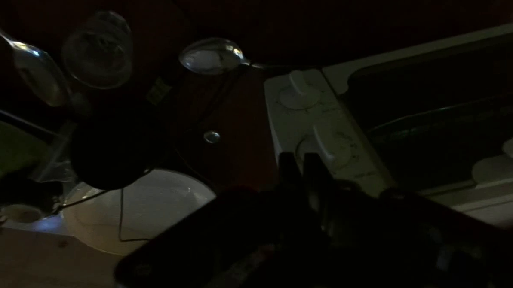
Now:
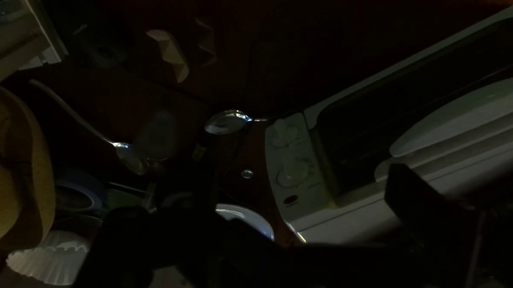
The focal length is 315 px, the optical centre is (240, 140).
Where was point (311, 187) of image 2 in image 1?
[359, 177]
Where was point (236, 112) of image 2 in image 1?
[233, 46]
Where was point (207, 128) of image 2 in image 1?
[182, 58]
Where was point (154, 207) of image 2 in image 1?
[66, 160]
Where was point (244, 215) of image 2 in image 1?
[191, 189]
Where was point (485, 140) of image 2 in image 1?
out of view
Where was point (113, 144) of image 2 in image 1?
[10, 43]
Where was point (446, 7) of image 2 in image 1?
out of view
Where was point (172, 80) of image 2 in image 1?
out of view
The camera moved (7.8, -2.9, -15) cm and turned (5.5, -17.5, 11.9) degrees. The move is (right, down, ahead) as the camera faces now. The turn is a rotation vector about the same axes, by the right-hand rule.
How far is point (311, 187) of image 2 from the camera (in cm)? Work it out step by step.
Same point in image 1: (359, 177)
Lens distortion: small
Without the rotation = (359, 177) rotated by (-5.5, 17.5, -11.9) degrees = (500, 176)
Disparity in x = 500 − 311 = 189 px
Pixels from centre = 500 − 240 = 260 px
Depth = (focal length × move right − pixels from centre × move ahead) / disparity = (315 × 7.8 − 260 × (-15)) / 189 = (2457 − (-3900)) / 189 = 6357 / 189 = 33.6 cm
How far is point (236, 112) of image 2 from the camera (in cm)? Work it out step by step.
Same point in image 1: (233, 46)
Lens distortion: small
Without the rotation = (233, 46) rotated by (-5.5, 17.5, -11.9) degrees = (313, 69)
Disparity in x = 313 − 236 = 77 px
Pixels from centre = 313 − 240 = 73 px
Depth = (focal length × move right − pixels from centre × move ahead) / disparity = (315 × 7.8 − 73 × (-15)) / 77 = (2457 − (-1095)) / 77 = 3552 / 77 = 46.1 cm
